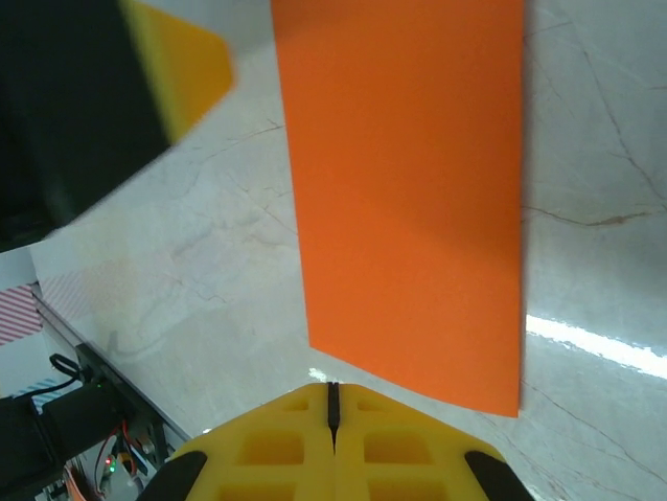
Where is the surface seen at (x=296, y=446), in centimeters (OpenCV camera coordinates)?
(-0.6, 3.4, 7.0)

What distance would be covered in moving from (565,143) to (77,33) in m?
0.12

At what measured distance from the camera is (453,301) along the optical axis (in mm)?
141

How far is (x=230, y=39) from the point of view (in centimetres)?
17.9

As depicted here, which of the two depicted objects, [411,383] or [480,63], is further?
[411,383]

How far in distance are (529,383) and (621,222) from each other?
5.8cm

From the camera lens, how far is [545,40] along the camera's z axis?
0.10 m

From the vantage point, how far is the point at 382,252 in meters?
0.16

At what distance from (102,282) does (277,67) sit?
1.032 feet

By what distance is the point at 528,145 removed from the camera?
0.11 meters

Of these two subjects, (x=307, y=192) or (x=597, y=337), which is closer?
(x=597, y=337)

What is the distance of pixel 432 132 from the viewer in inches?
5.09

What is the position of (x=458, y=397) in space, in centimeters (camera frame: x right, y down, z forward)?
(4.6, 5.4, 15.1)

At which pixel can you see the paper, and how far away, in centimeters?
[412, 188], 14.0 centimeters

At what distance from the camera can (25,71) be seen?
9.3 centimetres

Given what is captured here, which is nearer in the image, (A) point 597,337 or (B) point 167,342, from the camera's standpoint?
(A) point 597,337

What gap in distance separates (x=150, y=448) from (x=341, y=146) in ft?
1.24

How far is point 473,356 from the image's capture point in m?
0.14
